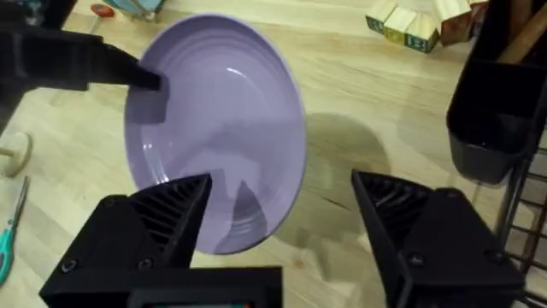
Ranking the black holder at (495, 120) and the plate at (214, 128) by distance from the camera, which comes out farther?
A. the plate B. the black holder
B
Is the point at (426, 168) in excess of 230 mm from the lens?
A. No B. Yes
B
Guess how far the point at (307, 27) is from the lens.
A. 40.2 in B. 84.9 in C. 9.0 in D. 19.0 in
D
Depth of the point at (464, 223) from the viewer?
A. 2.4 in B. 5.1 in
B
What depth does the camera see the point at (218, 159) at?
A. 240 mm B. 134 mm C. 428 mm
A
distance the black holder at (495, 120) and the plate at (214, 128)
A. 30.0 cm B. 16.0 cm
A
